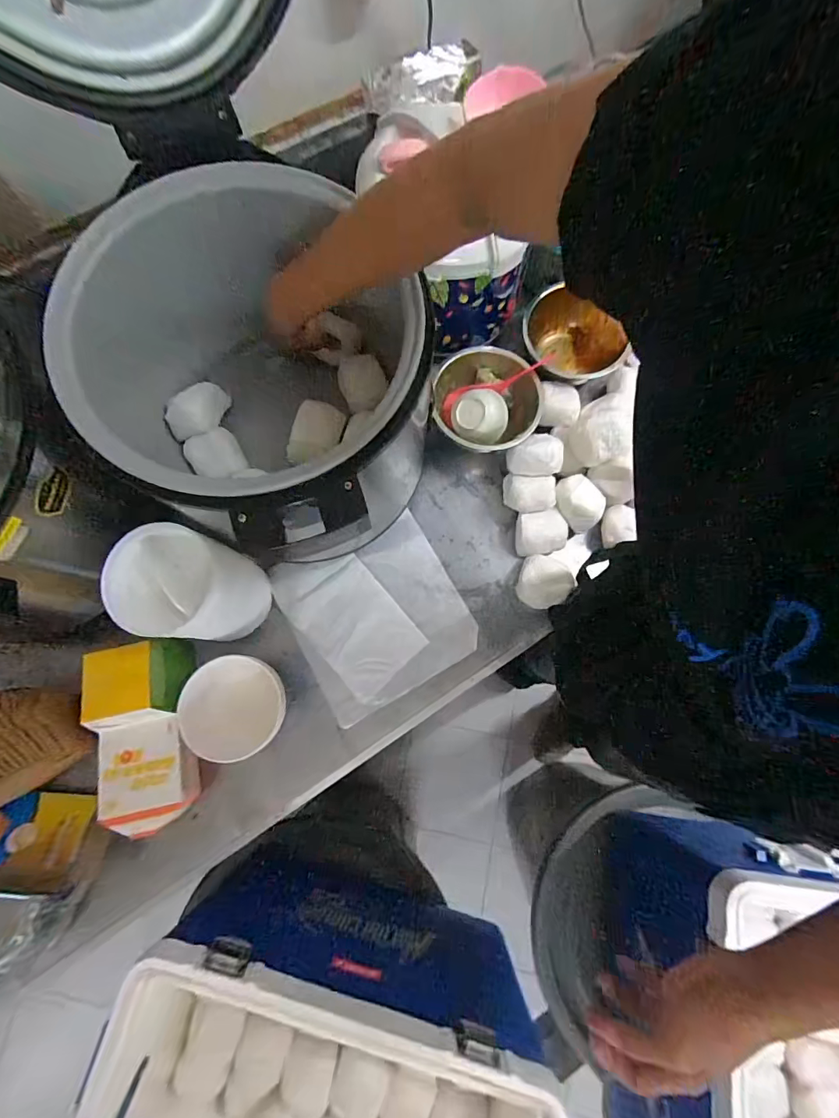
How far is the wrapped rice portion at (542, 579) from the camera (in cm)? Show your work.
Opposite edges: (516, 583), (576, 582)
True size ≈ 9.1 cm
Size in pixels = √((576 - 516)² + (583 - 582)²) = 60 px
Focal length ≈ 450 px
Depth = focal length × true size / size in pixels = 450 × 9.1 / 60 = 68.2 cm
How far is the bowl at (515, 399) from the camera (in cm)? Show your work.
Opposite edges: (432, 399), (542, 399)
True size ≈ 17.3 cm
Size in pixels = 542 - 432 = 110 px
Depth = focal length × true size / size in pixels = 450 × 17.3 / 110 = 70.8 cm
